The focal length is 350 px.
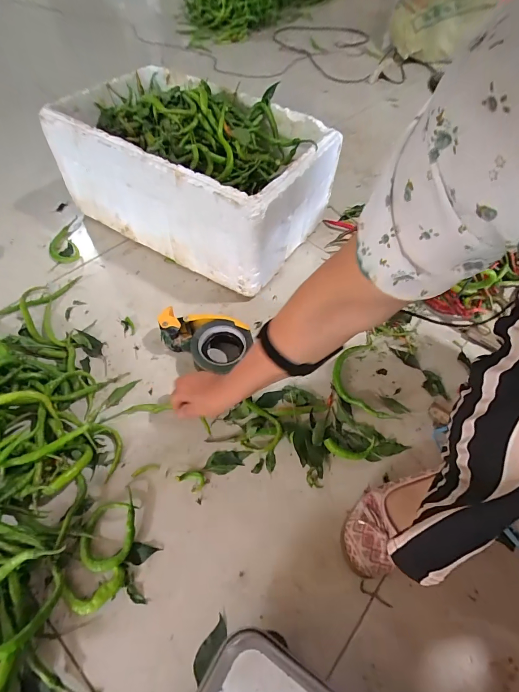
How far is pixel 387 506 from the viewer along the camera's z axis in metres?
0.48

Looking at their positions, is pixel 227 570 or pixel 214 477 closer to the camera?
pixel 227 570

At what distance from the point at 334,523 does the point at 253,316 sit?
396mm

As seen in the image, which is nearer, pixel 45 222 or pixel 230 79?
pixel 45 222

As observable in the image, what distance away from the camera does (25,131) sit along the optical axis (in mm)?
1086

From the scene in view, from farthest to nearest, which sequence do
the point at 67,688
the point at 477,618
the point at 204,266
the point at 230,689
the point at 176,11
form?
1. the point at 176,11
2. the point at 204,266
3. the point at 477,618
4. the point at 67,688
5. the point at 230,689

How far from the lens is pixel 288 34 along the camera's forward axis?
157.3cm

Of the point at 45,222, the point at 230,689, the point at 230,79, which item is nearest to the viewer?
the point at 230,689

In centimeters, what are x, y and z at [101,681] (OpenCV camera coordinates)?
(-17.8, 38.0, 39.5)

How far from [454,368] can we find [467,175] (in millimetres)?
571

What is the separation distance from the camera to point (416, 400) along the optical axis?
618 millimetres

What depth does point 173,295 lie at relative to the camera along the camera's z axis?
29.16 inches

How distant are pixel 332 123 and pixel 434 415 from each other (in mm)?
1027

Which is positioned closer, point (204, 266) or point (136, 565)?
point (136, 565)

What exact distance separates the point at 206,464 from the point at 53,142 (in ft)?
2.26

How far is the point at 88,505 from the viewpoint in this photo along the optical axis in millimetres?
499

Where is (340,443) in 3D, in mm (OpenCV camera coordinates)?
(133, 160, 571)

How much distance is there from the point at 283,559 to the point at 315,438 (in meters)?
0.17

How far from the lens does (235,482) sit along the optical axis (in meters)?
0.53

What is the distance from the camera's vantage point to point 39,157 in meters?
1.14

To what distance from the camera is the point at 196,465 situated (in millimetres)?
537

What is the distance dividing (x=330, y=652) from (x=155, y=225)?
2.447ft

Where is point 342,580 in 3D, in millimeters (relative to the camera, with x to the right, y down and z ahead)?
(110, 311, 464)
